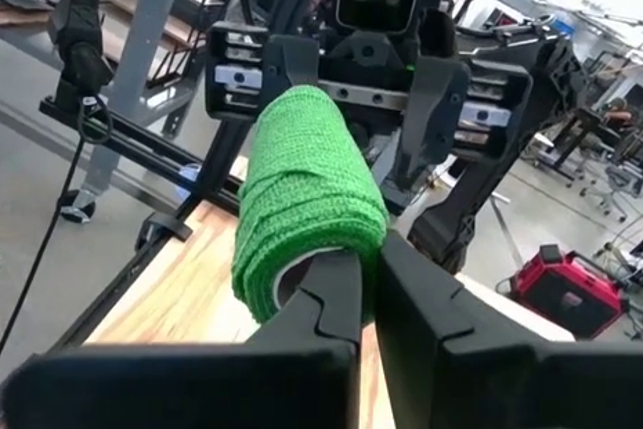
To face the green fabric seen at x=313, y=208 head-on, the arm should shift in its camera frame up.
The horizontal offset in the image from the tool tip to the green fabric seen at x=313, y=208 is 0.011m left.
